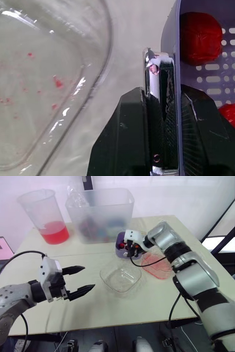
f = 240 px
Q1. If you measured from the camera, would the spot at x=7, y=161 or the spot at x=216, y=112 be closer?
A1. The spot at x=216, y=112

Q2. How far would I have to move to get from the spot at x=204, y=14 to the spot at x=7, y=161 in a straight line?
A2. 6.5 inches

Q3. Is the spot at x=204, y=14 nearer the camera than the spot at x=23, y=128, or is it the reverse?
A3. The spot at x=204, y=14

Q4. What's the camera's distance to the spot at x=93, y=122?
A4. 7.2 inches

